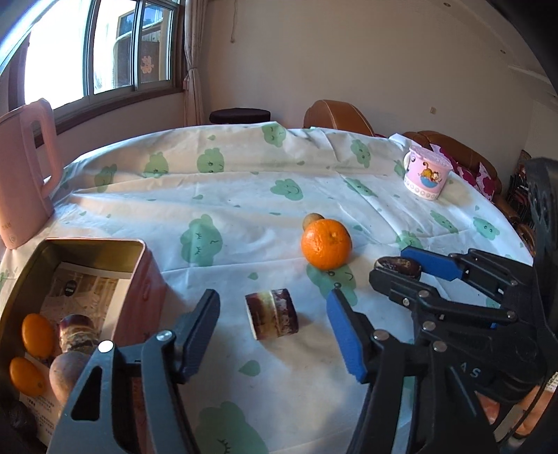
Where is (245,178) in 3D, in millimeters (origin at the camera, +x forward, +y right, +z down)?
(310, -41, -91)

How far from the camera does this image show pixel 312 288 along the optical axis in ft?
0.568

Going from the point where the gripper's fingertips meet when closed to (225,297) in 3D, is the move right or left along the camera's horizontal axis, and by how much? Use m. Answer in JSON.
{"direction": "left", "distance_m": 0.037}

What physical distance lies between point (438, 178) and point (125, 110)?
5.677ft

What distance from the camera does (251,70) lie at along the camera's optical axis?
5.897ft

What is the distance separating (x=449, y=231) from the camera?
0.864 feet

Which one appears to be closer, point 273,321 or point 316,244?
point 273,321

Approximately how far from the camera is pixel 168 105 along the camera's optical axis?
5.037ft

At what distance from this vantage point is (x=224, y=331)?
0.455 feet

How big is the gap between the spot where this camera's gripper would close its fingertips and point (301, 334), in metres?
0.041

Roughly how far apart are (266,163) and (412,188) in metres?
0.293

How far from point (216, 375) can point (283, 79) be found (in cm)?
253.0

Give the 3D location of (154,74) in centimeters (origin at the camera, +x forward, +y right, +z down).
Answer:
(129.3, -109.1, -151.4)

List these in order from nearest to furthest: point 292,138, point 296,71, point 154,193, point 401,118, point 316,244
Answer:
point 316,244
point 154,193
point 292,138
point 296,71
point 401,118

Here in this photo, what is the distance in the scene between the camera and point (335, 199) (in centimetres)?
28.5

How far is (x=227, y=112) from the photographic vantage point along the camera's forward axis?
1797 mm

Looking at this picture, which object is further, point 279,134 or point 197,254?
point 279,134

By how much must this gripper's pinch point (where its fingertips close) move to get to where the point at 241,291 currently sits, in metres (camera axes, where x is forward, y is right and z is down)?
(0.035, -0.025, 0.007)

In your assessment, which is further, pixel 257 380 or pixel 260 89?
pixel 260 89

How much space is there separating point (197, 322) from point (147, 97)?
74.71 inches

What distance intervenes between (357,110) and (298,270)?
150.0 cm

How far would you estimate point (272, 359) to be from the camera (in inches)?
4.98

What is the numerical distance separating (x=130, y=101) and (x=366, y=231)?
1.709 m

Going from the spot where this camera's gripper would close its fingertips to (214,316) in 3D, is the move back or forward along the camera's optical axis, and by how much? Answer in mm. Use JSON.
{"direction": "back", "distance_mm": 28}

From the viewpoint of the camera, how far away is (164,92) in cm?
140.8

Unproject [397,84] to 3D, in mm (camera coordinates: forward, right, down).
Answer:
(1663, 1446, -1791)

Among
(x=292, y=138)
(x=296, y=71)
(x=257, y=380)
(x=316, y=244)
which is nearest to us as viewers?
(x=257, y=380)
